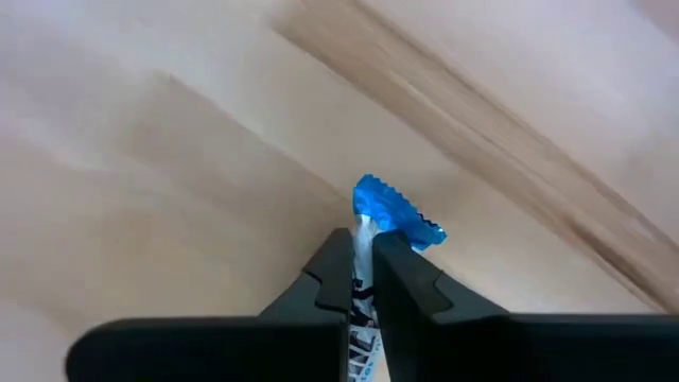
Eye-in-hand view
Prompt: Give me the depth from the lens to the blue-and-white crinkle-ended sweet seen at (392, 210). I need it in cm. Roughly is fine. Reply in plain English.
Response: I'd estimate 11cm.

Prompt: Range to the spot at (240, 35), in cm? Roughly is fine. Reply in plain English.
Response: About 11cm.

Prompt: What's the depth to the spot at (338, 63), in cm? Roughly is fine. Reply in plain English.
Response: About 11cm from the camera.

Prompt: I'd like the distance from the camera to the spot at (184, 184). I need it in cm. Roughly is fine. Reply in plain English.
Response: 12cm from the camera.

